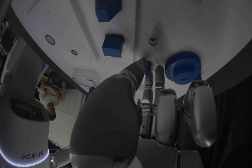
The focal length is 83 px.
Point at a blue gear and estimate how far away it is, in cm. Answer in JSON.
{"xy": [183, 68], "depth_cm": 10.9}
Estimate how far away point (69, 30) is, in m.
0.079
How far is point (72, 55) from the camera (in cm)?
12.7
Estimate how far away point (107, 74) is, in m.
0.195
